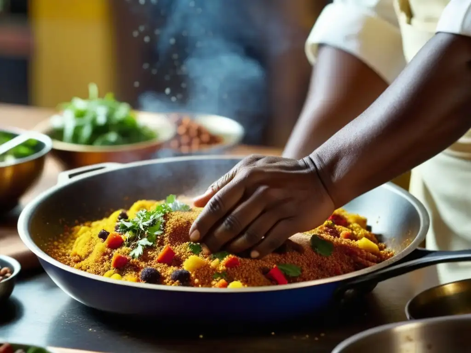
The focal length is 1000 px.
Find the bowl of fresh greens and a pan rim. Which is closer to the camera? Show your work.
Bowl of fresh greens: at (104, 131), depth ~ 155.9 cm
Pan rim: at (215, 290), depth ~ 90.6 cm
Comparison: 90.6 < 155.9
Closer: pan rim
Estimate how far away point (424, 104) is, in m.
0.998
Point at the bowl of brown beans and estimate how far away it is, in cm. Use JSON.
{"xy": [204, 133], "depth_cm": 156.9}
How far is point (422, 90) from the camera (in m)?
0.999
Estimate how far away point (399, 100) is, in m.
1.002
